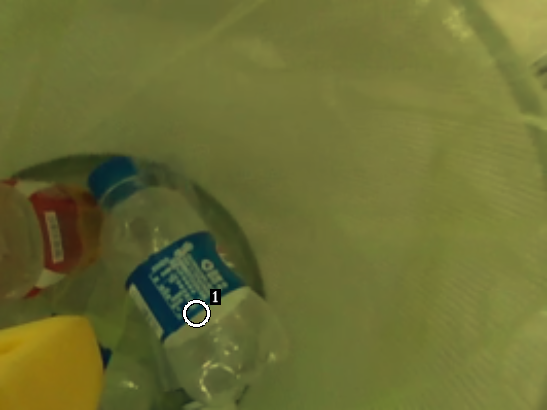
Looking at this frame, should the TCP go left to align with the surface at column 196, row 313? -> yes
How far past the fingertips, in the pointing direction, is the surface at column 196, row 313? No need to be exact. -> approx. 163 mm
